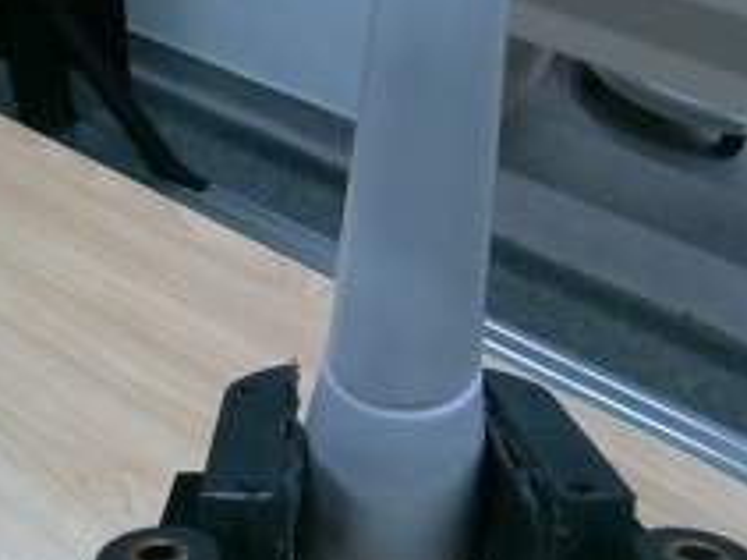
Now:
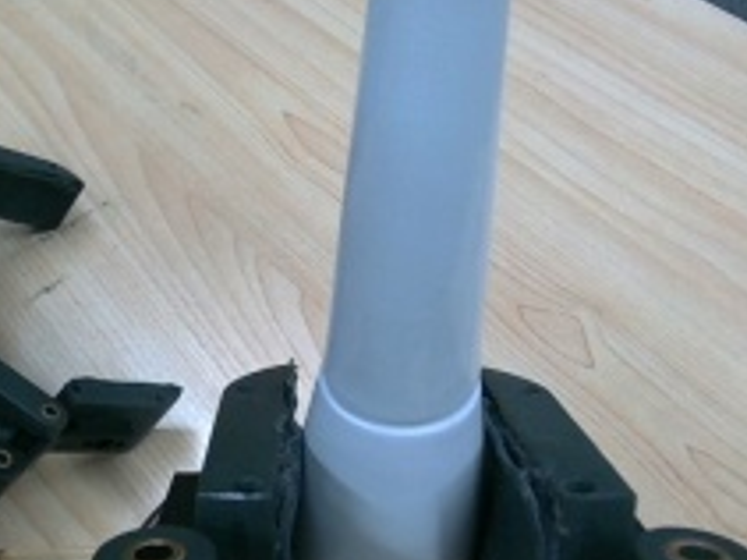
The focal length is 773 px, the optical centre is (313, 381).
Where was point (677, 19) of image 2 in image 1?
[213, 246]
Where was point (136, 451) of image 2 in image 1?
out of view
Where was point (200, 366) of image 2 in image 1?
out of view
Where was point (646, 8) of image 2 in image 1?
[191, 240]
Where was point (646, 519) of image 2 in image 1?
out of view
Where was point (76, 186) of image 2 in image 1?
out of view
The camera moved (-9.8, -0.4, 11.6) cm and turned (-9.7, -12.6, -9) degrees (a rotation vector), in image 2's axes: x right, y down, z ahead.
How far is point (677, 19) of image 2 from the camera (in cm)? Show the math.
Match in image 1: (213, 246)
Lens distortion: small
Without the rotation = (213, 246) rotated by (9.7, 12.6, 9) degrees = (417, 105)
Parallax in x = 417 − 677 = -260 px
Pixels from centre = 417 − 313 = 104 px
Depth = (focal length × move right − pixels from centre × move ahead) ÷ parallax = (773 × (-9.8) − 104 × 11.6) ÷ (-260) = (-7575.4 − 1206.4) ÷ (-260) = -8781.8 ÷ (-260) = 33.8 cm
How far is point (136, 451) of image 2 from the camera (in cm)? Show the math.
Match in image 1: out of view, so can't triangulate
Estimated depth ≈ 24.0 cm
